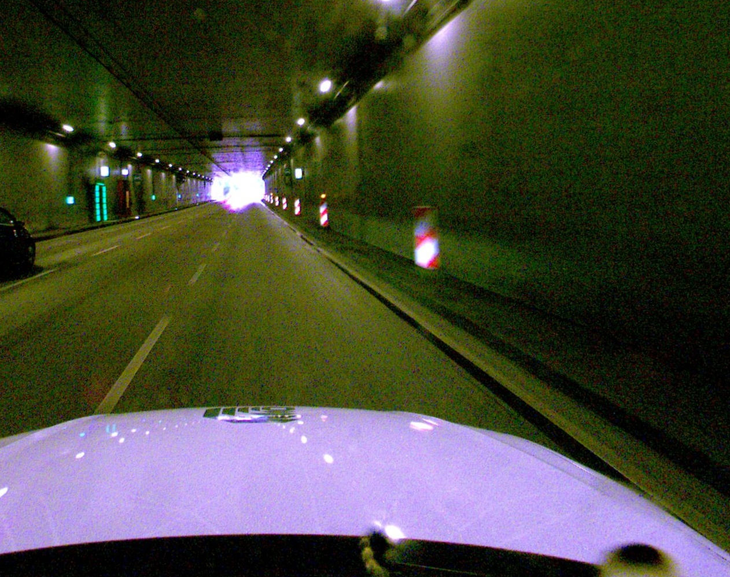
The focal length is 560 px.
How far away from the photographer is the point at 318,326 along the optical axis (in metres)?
6.79

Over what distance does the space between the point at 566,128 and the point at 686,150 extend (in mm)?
1645

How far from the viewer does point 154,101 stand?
18856 mm

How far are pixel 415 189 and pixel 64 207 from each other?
20.5 metres

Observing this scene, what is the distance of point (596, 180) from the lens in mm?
5938

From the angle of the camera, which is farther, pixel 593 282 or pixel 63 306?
pixel 63 306

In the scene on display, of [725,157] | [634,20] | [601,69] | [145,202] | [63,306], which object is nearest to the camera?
[725,157]

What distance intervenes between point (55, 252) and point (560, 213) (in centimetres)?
1352

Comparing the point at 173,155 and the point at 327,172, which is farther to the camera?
the point at 173,155

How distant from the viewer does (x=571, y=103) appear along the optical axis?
6138 mm

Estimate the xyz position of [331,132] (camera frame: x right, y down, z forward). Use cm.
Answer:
(-144, -619, 2225)

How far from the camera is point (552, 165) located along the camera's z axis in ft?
21.7

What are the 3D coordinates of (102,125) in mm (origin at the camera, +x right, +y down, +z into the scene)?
(-12525, -7517, 24108)

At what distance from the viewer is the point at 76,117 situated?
2108 centimetres

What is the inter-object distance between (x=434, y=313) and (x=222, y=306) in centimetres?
280

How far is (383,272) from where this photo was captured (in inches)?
418

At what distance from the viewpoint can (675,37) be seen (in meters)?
4.71

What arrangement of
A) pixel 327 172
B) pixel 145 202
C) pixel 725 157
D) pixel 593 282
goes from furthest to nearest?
pixel 145 202 > pixel 327 172 > pixel 593 282 > pixel 725 157

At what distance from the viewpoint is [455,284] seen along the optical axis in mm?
8847

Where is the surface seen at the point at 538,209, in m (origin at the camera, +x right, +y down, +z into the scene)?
(1.92, -0.94, 7.04)

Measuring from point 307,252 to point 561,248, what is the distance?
907 centimetres

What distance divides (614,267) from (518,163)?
2.04 meters
